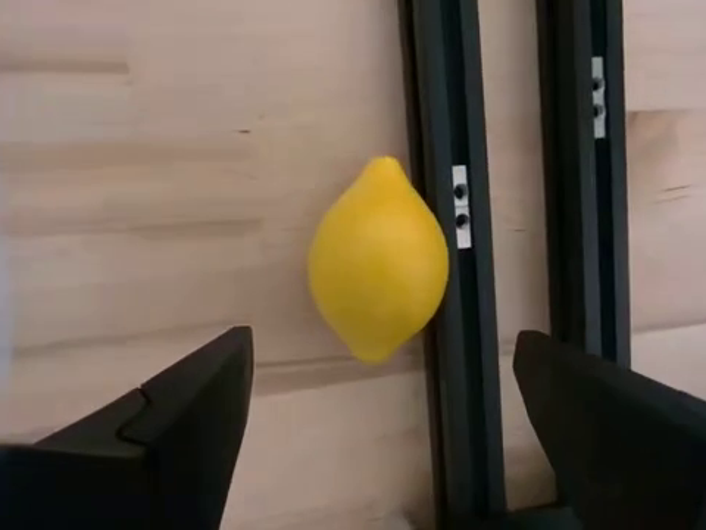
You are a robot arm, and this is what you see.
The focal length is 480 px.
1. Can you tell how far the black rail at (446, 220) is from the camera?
Around 16.3cm.
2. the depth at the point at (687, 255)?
Around 20.6cm.
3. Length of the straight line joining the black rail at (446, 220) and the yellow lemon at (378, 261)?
Around 3.5cm.
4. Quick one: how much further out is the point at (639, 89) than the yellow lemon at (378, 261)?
Around 5.2cm.
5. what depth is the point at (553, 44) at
Around 18.0cm.
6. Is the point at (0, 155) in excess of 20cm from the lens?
Nope.
